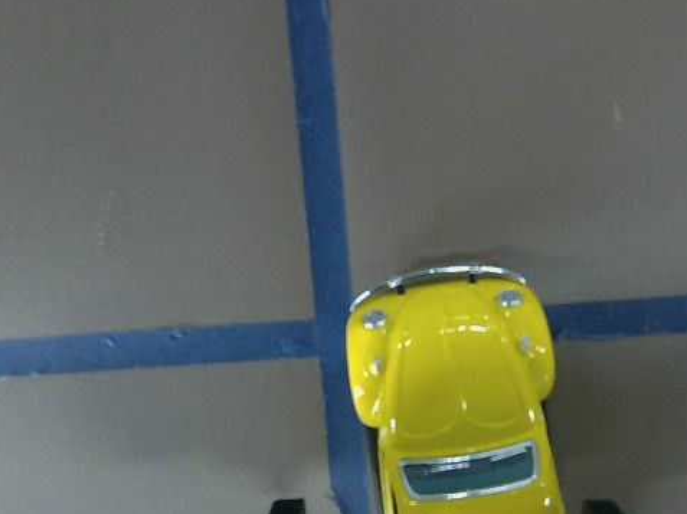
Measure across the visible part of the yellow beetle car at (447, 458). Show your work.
True span ≈ 3.7 cm
Endpoints: (378, 466), (550, 447)
Apparent span = √((550 - 378)² + (466 - 447)²) = 173 px
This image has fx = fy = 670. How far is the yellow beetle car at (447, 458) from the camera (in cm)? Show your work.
Distance from the camera = focal length × true span / apparent span = 670 × 3.7 / 173 = 14.3 cm
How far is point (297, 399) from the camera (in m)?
0.17
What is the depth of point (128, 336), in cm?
17.1
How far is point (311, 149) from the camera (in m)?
0.16
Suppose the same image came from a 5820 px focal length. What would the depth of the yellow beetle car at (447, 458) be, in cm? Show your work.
Distance from the camera = focal length × true span / apparent span = 5820 × 3.7 / 173 = 124.5 cm
